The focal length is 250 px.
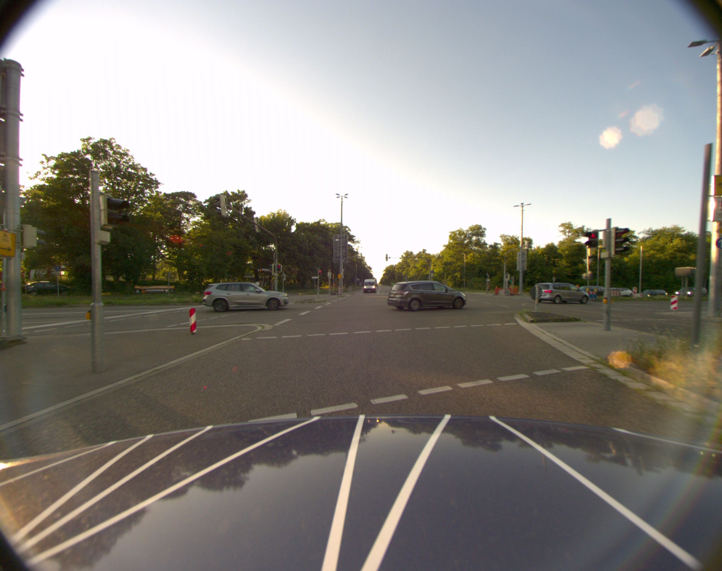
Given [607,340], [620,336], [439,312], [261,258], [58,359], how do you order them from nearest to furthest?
[58,359], [607,340], [620,336], [439,312], [261,258]

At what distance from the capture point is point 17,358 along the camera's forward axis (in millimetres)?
5757

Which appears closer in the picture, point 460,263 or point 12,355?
point 12,355

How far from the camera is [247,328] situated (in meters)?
9.78

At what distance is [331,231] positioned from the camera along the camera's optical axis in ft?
230

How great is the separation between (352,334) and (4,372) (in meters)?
7.42

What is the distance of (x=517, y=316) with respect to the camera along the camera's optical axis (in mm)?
12284

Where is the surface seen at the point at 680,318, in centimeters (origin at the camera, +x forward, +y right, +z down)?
(1265, 1585, 150)

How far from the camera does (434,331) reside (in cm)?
851

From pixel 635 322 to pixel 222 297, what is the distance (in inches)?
758

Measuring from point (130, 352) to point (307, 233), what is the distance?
50.3 m

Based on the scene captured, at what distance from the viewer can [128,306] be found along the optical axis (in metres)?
16.5

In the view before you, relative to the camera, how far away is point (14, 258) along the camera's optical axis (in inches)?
267

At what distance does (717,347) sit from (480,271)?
71.5 metres

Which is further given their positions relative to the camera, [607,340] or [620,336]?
[620,336]

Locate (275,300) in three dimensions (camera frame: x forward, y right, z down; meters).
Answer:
(14.58, -5.03, 0.72)

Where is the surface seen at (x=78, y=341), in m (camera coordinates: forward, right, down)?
(7.70, -8.62, 1.60)

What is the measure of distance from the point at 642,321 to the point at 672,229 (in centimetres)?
8301

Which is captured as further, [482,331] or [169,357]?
[482,331]

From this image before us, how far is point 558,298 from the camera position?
20361mm

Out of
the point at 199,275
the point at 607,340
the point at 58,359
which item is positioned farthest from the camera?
the point at 199,275

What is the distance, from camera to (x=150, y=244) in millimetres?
32006

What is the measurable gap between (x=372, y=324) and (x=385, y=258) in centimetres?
2985
